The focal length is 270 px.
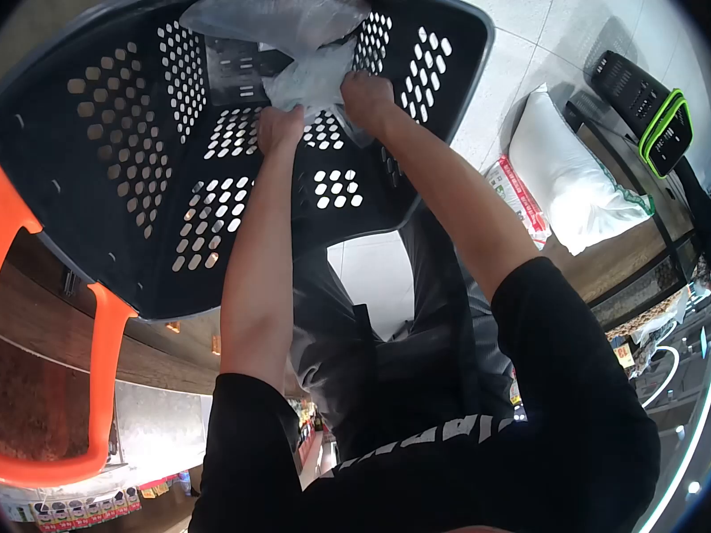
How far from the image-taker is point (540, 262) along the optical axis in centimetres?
19.2

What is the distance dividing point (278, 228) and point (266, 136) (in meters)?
0.167

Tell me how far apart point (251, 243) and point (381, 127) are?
213 millimetres

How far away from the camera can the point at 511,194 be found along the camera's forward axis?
1.055 m

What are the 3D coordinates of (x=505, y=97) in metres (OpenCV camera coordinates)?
(0.566, -0.625, 0.758)

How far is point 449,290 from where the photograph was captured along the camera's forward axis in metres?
0.422

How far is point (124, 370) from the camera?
0.283 meters

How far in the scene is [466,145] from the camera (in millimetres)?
982

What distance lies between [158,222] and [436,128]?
438 millimetres

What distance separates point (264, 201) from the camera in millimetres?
296

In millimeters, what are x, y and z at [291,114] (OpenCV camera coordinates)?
(-97, -234, 365)

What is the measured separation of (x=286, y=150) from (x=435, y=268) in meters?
0.298

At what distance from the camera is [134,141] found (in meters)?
0.244

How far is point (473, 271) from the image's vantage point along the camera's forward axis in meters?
0.246

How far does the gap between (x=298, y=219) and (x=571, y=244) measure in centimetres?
108.9

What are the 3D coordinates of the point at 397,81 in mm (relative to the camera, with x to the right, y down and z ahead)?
(72, -306, 374)

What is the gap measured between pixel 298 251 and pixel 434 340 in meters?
0.272

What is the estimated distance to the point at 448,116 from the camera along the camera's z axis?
11.33 inches
